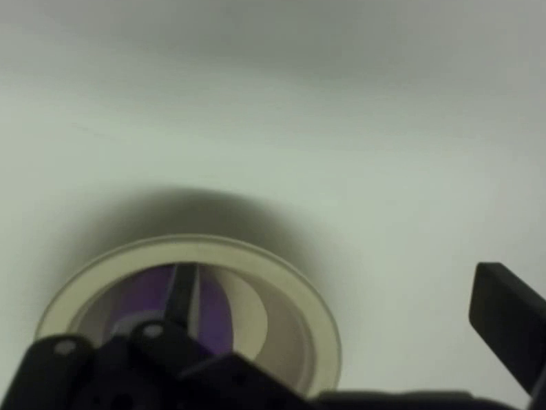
Seen from the camera, the spot at pixel (52, 72) lies at a depth of 22.4 centimeters.
In the real scene, the spot at pixel (456, 298) and the spot at pixel (332, 275) are separated by 7.7 centimeters, point to point.
Looking through the camera, the spot at pixel (177, 116) is about 24.0 centimeters away.
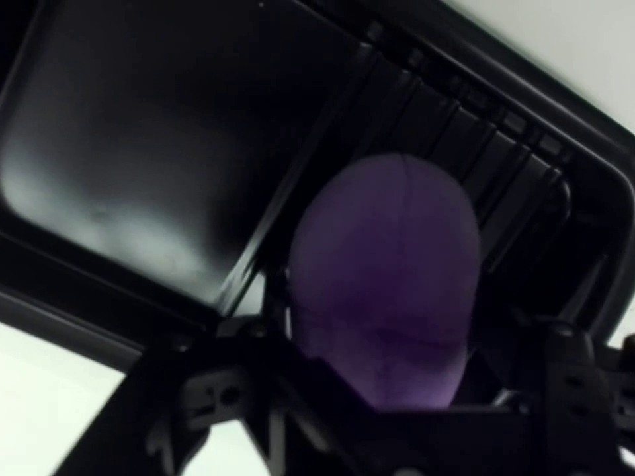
Seen from the camera, the spot at pixel (545, 25) lies at a depth of 17.8 centimeters.
In the real scene, the spot at pixel (372, 414) and the spot at pixel (223, 206) are separated by 11.0 centimeters, point to point.
Looking through the camera, the spot at pixel (372, 414) is about 8.8 centimeters away.
